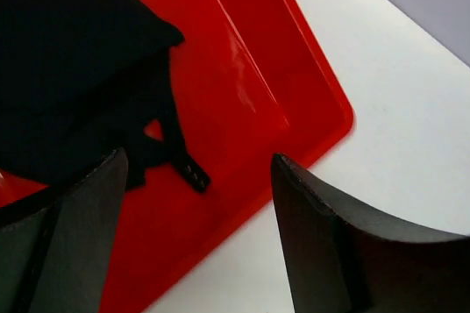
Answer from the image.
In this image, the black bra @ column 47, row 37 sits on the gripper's left.
